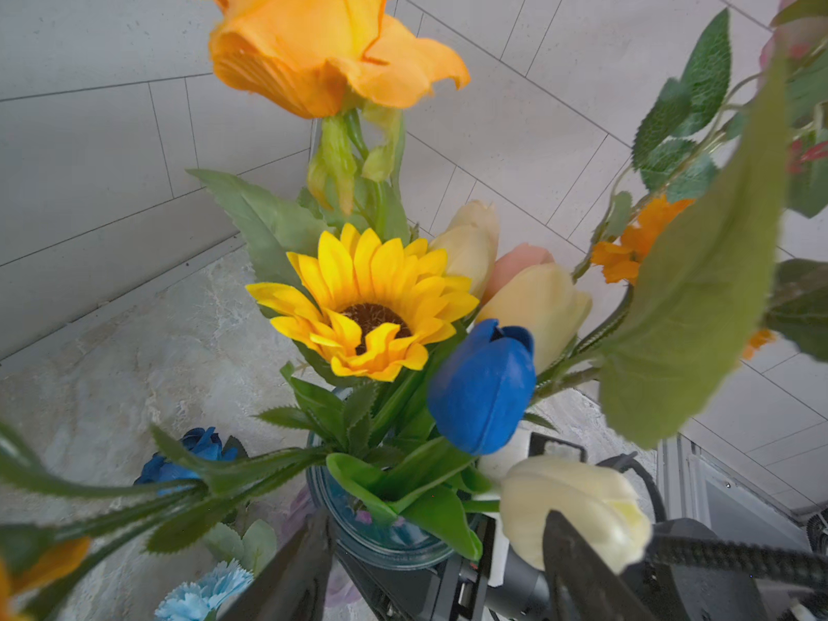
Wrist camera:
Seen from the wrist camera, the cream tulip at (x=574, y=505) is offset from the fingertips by 4 centimetres to the right.
